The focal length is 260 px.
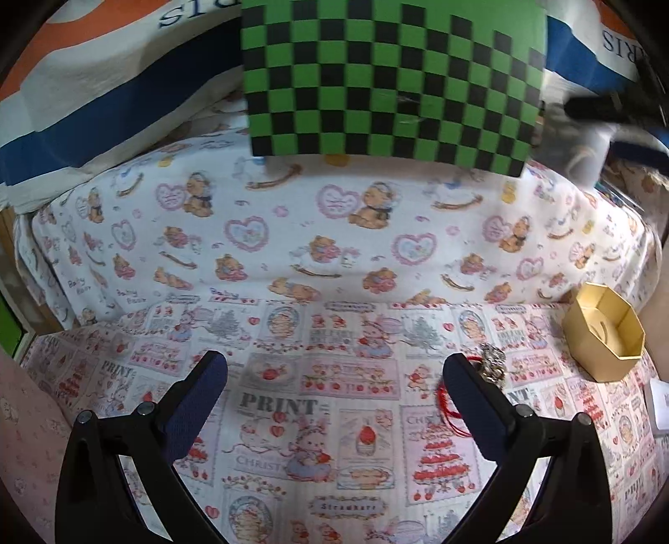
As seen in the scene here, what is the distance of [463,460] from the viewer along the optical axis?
124 millimetres

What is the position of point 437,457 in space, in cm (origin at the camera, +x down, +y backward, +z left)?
(11.7, -12.9, -6.8)

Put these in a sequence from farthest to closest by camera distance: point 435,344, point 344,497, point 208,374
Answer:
1. point 435,344
2. point 344,497
3. point 208,374

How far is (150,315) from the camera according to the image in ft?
0.738

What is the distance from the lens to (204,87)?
174 mm

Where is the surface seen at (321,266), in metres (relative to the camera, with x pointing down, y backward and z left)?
(-0.010, -0.210, 0.009)

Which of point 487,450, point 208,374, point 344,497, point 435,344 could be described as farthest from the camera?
point 435,344

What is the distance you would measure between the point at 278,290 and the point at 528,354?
24.7cm

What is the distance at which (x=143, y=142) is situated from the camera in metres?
0.177

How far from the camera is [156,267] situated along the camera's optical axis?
0.695ft

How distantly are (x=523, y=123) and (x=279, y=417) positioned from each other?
0.805 ft

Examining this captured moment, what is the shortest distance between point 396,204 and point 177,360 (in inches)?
8.47

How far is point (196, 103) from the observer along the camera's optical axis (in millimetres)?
185

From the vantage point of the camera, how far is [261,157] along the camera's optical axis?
5.94 inches

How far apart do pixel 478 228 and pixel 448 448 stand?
16.6 cm

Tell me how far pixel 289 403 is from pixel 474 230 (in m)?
0.191

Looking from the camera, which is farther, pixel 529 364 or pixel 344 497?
pixel 529 364

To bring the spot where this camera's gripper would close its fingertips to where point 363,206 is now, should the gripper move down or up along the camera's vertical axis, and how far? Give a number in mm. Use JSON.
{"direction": "up", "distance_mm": 85}

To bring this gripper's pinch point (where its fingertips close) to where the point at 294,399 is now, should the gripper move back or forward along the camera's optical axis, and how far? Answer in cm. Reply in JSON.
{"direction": "forward", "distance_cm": 3.2}

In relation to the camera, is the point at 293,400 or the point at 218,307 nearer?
the point at 293,400

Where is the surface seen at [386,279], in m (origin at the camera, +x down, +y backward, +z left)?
(0.000, -0.220, -0.047)

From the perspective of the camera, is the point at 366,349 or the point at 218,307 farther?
the point at 218,307

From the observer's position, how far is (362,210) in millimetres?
175

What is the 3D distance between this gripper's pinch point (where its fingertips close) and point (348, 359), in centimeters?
6.5

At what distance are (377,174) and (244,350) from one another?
0.543 ft

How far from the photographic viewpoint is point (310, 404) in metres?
0.160

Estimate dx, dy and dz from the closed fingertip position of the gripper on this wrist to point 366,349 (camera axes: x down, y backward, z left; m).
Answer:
(0.020, -0.066, -0.027)
